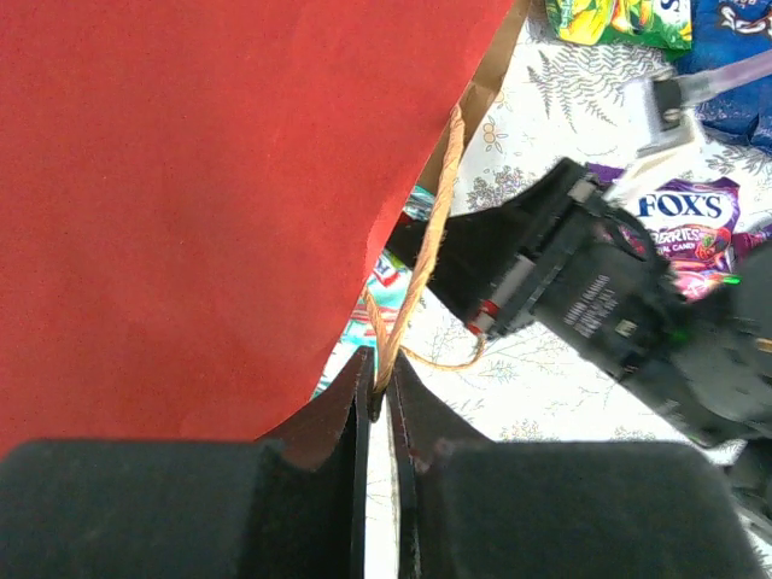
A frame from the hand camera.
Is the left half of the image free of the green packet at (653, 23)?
yes
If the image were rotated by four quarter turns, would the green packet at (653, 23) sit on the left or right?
right
